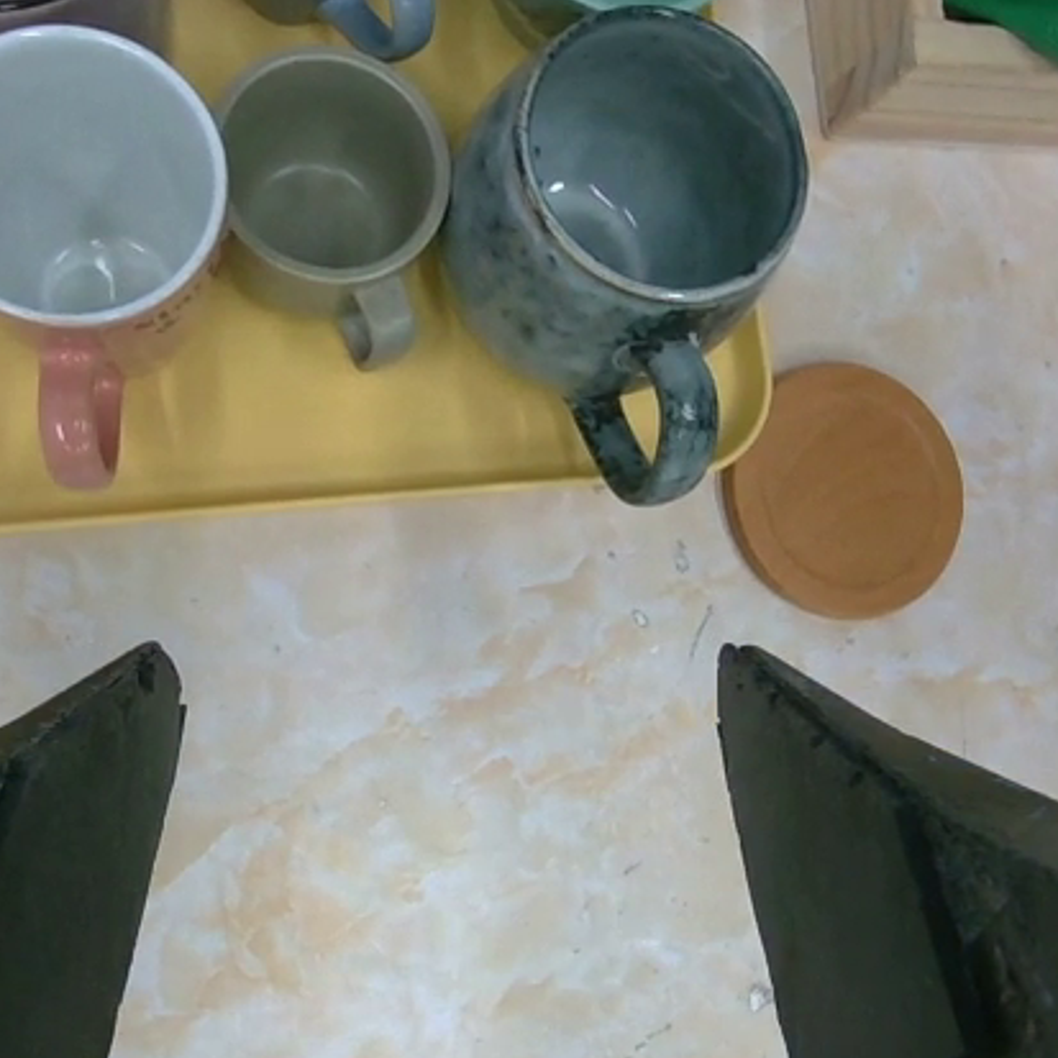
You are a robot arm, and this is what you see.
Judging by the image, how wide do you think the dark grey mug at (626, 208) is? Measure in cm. 8.4 cm
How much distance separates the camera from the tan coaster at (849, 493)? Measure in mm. 345 mm
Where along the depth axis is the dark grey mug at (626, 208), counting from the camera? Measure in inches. 12.7 in
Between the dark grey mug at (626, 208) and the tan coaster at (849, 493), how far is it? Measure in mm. 124 mm
